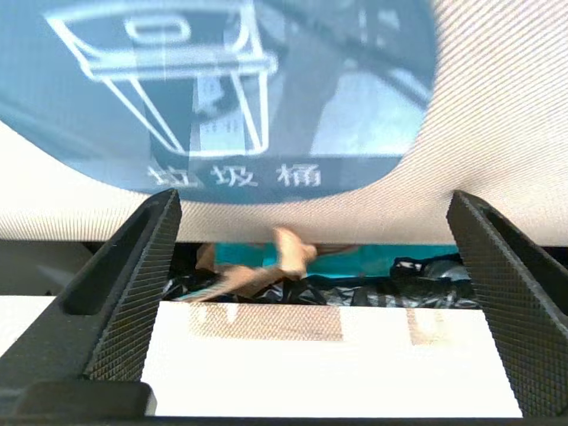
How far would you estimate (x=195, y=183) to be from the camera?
0.479 ft

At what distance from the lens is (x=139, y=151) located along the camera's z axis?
13.1cm

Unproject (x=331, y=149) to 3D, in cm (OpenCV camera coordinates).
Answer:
(1.6, -2.1, 12.8)

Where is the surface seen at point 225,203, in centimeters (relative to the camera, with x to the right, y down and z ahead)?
(-2.4, -0.4, 15.8)

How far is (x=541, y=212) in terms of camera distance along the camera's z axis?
0.150m

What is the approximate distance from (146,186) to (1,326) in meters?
0.116

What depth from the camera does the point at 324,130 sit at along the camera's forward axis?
12.0cm

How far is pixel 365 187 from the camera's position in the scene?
5.79 inches

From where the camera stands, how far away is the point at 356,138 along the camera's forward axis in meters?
0.123

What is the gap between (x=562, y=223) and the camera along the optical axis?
6.11 inches

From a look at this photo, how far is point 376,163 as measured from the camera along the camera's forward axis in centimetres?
13.4

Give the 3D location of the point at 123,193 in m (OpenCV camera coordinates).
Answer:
(-0.063, -0.008, 0.150)

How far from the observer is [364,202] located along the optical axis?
15.7cm
